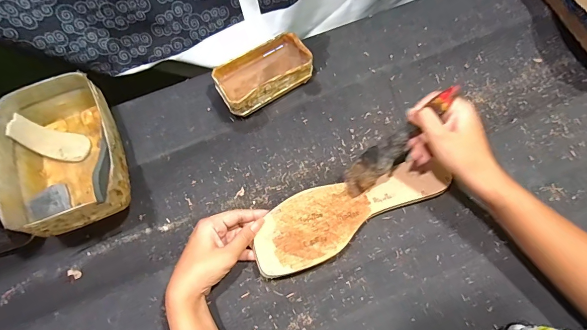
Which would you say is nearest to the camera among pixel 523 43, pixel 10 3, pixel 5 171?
pixel 5 171

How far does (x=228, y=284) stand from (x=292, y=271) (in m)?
0.082

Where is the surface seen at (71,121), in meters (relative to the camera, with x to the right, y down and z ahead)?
(-0.298, -0.058, 0.474)

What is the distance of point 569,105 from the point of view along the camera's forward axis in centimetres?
46.1

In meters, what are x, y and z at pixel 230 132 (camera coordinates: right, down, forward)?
(-0.085, -0.044, 0.474)

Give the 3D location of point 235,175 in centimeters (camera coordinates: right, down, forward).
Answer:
(-7.8, 1.5, 47.8)

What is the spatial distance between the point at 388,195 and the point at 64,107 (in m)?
0.431

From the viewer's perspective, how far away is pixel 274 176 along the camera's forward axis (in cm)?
47.8

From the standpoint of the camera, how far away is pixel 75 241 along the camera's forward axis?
18.08 inches

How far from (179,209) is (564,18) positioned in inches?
23.74

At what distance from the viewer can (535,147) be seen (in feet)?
1.448

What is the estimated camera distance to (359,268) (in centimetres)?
40.2

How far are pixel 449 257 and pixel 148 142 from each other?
400mm

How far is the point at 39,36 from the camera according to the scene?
45.9 cm

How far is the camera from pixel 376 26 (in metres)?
0.519

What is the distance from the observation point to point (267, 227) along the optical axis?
0.406 meters

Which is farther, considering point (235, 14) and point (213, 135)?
point (235, 14)

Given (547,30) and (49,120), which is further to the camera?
(547,30)

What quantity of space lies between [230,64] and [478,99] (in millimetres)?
351

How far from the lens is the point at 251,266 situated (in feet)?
1.335

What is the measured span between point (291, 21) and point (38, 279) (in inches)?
21.59

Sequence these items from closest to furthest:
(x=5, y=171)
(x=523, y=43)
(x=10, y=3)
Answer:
(x=5, y=171) → (x=10, y=3) → (x=523, y=43)

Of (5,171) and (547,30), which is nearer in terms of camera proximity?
(5,171)
